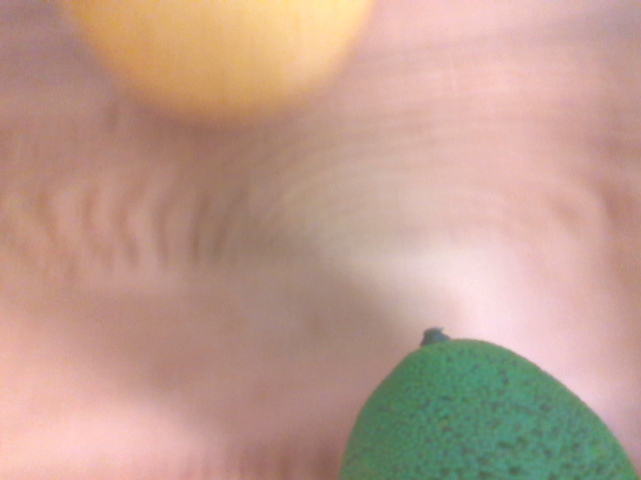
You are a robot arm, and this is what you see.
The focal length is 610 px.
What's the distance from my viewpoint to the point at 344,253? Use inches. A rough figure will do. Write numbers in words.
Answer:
seven inches
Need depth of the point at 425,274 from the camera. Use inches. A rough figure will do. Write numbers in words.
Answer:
seven inches
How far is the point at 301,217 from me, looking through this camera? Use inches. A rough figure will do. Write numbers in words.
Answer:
seven inches
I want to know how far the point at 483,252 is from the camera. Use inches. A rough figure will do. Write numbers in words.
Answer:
seven inches
